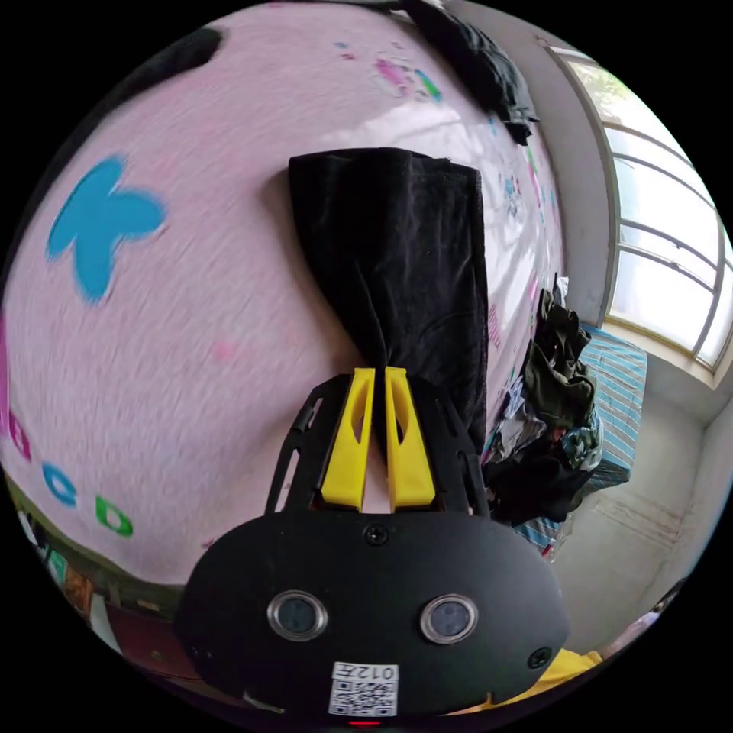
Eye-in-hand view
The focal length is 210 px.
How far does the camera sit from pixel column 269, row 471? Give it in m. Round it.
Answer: 0.18 m
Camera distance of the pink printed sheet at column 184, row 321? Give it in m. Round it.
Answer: 0.11 m
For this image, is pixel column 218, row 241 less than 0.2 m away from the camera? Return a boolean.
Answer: True
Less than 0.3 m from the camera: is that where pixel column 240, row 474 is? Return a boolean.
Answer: True
